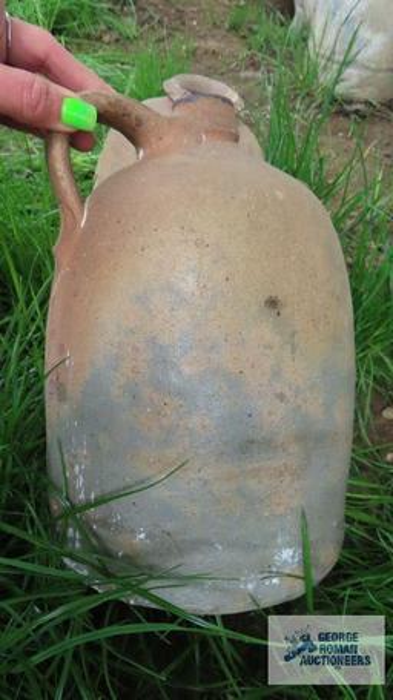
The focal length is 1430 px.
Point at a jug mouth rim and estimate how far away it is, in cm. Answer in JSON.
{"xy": [200, 89], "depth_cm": 74.0}
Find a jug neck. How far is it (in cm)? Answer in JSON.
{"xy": [194, 117], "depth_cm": 71.6}
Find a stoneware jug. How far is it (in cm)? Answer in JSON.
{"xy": [198, 356], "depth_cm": 65.1}
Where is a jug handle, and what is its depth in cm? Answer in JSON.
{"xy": [60, 160], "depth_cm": 69.5}
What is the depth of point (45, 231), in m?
0.953
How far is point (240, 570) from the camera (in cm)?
66.5
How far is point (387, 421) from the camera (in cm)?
94.4
